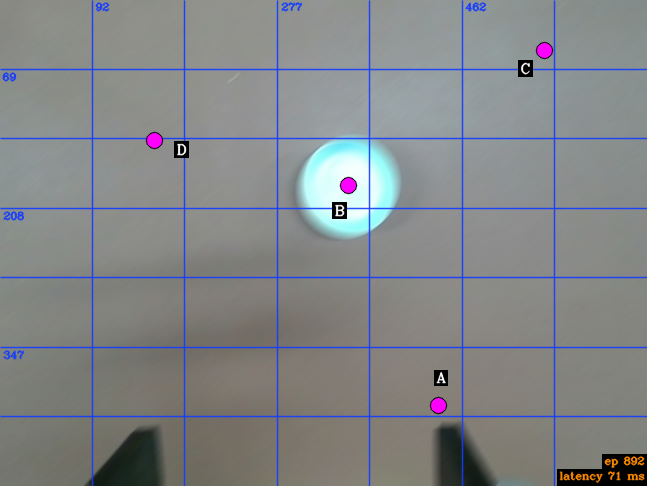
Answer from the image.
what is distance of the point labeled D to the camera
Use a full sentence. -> Seen from the camera, the point labeled D lies at a depth of 62.0 centimeters.
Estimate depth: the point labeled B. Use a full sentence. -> The point labeled B sits 61.7 centimeters from the camera.
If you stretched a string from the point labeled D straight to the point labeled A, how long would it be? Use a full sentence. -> Measured point to point, the point labeled D and the point labeled A are 53.8 centimeters apart.
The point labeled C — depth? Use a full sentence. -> Seen from the camera, the point labeled C lies at a depth of 59.5 centimeters.
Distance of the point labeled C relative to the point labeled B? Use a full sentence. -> The estimated distance from the point labeled C to the point labeled B is 29.8 centimeters.
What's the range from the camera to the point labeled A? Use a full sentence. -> The distance from the camera to the point labeled A is 67.0 centimeters.
